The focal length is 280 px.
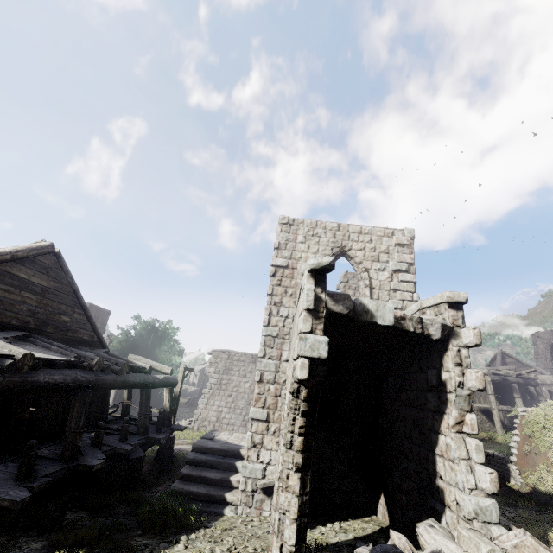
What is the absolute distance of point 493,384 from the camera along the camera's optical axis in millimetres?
24297

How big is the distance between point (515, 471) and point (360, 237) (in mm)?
11946

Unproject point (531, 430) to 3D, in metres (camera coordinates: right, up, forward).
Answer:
(10.76, -6.50, 11.66)

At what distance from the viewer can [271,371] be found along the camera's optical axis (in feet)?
33.5

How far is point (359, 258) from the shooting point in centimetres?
1167

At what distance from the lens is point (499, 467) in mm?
12773

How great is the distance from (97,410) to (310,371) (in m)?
11.5

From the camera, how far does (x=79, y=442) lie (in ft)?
25.0

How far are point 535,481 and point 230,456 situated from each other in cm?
1118

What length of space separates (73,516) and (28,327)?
574 cm

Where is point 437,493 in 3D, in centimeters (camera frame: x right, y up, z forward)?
(332, -447, 569)

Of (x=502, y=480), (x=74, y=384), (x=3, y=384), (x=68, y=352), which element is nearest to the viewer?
(x=3, y=384)

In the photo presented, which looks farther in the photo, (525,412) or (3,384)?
(525,412)

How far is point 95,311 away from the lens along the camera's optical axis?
28609 millimetres

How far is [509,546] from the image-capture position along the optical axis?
4086mm

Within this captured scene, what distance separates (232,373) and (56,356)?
17651 mm

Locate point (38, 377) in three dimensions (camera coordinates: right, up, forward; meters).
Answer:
(-5.62, -2.38, 6.53)

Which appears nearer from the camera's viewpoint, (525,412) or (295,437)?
(295,437)

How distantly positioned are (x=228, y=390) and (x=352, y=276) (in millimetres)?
14422

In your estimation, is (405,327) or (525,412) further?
(525,412)

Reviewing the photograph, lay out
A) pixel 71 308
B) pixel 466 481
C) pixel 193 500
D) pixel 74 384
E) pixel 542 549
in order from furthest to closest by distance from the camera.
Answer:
pixel 71 308 → pixel 193 500 → pixel 74 384 → pixel 466 481 → pixel 542 549

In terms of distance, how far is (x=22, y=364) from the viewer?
6.20 meters

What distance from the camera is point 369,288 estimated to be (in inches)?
442
